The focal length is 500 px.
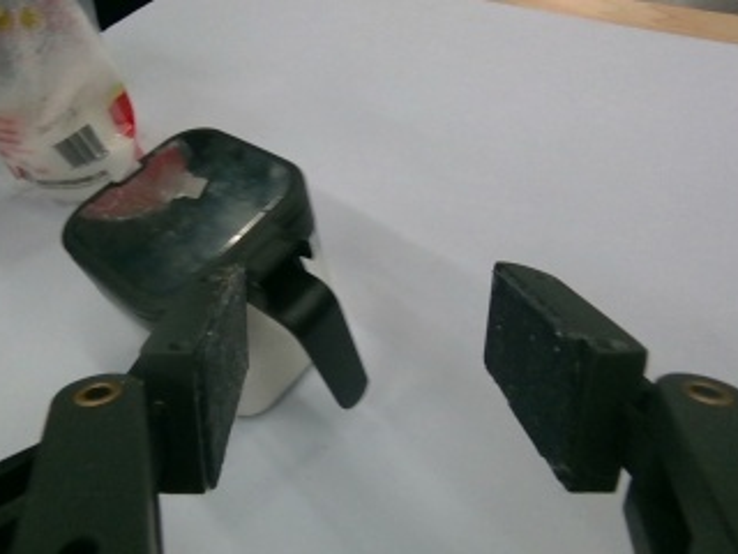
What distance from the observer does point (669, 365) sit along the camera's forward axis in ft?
0.67

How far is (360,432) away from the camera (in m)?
0.20

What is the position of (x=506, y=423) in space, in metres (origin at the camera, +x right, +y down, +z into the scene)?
(0.052, 0.056, 0.197)

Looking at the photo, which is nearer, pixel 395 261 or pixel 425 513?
pixel 425 513

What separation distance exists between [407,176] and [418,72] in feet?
0.37

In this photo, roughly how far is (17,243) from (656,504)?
0.36 m

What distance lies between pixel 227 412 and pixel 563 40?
1.230ft

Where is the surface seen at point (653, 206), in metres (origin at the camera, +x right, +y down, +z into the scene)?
(0.139, -0.034, 0.256)

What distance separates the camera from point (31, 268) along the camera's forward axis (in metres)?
0.29

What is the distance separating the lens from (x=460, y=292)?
0.24m

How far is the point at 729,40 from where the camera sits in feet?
1.13

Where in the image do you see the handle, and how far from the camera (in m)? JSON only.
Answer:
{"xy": [319, 331], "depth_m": 0.158}

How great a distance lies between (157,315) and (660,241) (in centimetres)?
22.1

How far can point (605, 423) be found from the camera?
0.08 meters

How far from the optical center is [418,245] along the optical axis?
0.26 meters

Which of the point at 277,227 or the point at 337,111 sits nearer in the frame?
the point at 277,227

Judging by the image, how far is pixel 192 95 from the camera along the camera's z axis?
0.39 metres

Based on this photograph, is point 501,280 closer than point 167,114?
Yes
